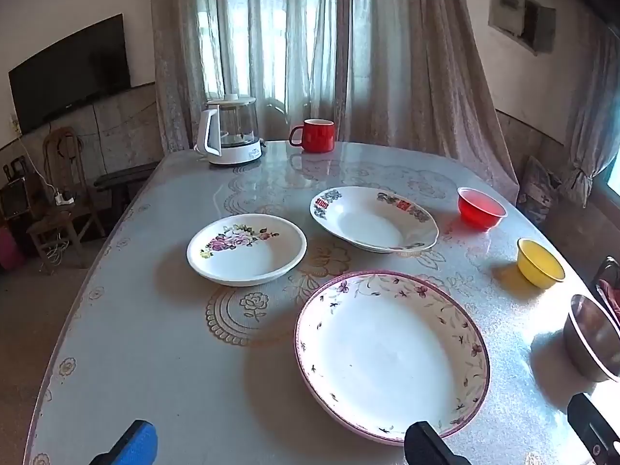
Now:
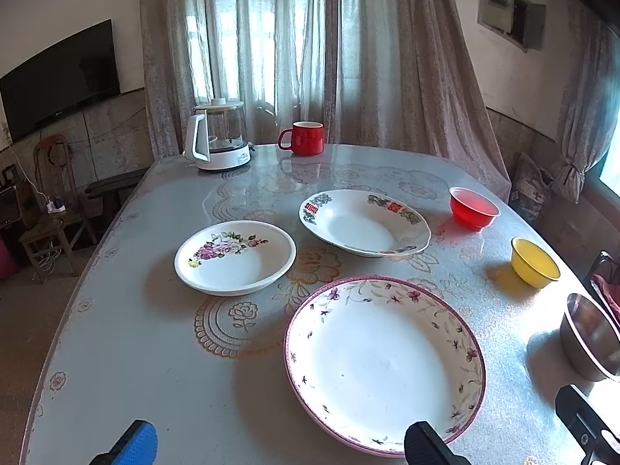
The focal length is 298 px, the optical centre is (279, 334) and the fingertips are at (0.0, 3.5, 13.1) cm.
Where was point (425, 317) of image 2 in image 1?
[432, 312]
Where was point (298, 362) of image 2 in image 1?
[308, 351]
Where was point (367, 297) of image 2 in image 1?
[375, 291]
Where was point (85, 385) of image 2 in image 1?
[96, 371]
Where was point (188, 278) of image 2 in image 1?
[200, 268]
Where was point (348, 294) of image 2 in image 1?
[357, 287]
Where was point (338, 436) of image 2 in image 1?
[346, 423]
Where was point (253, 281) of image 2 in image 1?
[265, 272]
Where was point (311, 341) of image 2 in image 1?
[321, 332]
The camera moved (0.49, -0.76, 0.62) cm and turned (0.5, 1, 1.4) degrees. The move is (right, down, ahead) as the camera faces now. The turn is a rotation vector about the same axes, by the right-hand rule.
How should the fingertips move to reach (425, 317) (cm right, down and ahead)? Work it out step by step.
Same point in image 1: (432, 312)
Lens distortion: too large to triangulate
Depth by eye ≈ 31.4 cm
Right of the camera ≈ 16.8 cm
Down from the camera ≈ -2.0 cm
From the fingertips = (right, down, depth) − fingertips = (16.8, -2.0, 31.4) − (0.0, 3.5, 13.1) = (16.8, -5.5, 18.3) cm
If I closed now, would that point be between the fingertips? no
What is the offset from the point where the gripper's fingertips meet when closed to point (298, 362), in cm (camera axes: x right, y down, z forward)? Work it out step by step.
Same point in image 1: (308, 351)
Lens distortion: small
Corrected for the turn = (308, 351) rotated by (-0.5, -1, -1.4) degrees = (303, 353)
Disparity in y = 353 − 362 = -9 px, too small to triangulate
Depth by eye ≈ 27.4 cm
Right of the camera = (x − centre x) × depth ÷ focal length = (298 − 279) × 27.4 ÷ 298 = 1.7 cm
Down from the camera = (y − centre y) × depth ÷ focal length = (362 − 334) × 27.4 ÷ 298 = 2.6 cm
From the fingertips = (right, down, depth) − fingertips = (1.7, 2.6, 27.4) − (0.0, 3.5, 13.1) = (1.7, -0.9, 14.3) cm
If I closed now, would that point be between the fingertips? no
